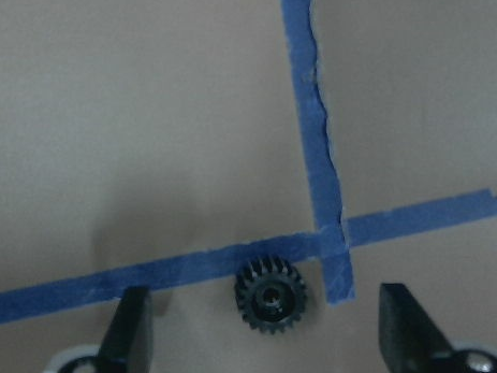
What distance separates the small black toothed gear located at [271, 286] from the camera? It's roughly 15.6 cm from the lens.
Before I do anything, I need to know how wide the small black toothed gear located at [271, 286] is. The small black toothed gear located at [271, 286]: about 2.2 cm.
